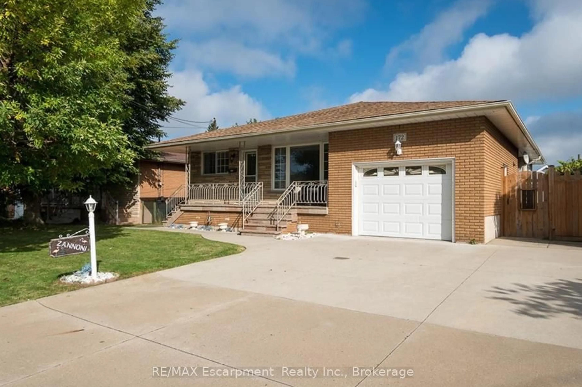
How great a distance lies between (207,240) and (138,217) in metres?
10.7

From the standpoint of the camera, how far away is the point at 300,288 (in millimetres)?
5916

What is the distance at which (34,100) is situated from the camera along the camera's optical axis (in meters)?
7.79

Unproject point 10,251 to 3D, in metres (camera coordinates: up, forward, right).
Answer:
(-1.41, 9.54, -6.85)

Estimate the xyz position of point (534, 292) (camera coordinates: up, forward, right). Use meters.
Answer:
(-1.37, 5.60, 3.38)

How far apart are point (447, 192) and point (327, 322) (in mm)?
8160

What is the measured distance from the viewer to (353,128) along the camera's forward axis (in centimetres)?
1268

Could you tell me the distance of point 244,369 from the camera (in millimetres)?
3304

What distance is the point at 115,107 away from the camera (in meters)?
9.55

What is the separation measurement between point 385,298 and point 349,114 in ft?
30.7

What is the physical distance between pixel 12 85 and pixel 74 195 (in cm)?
1540

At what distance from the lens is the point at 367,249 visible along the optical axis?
9.65 m

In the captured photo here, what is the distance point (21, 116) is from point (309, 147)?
9.81 meters

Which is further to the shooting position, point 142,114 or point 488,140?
point 142,114

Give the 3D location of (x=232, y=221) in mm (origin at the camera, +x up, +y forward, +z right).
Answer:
(-1098, 15679, -2303)

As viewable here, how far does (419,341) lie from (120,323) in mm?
3221

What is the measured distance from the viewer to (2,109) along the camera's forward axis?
7264mm

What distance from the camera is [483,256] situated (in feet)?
28.4

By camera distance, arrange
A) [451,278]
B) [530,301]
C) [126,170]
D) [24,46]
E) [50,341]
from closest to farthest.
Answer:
[50,341]
[530,301]
[451,278]
[24,46]
[126,170]

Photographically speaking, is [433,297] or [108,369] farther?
[433,297]

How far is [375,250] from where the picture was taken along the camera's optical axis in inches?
375

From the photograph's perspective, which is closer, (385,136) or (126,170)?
(385,136)

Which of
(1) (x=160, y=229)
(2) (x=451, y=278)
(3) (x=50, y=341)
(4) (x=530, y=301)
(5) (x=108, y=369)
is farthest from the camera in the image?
(1) (x=160, y=229)
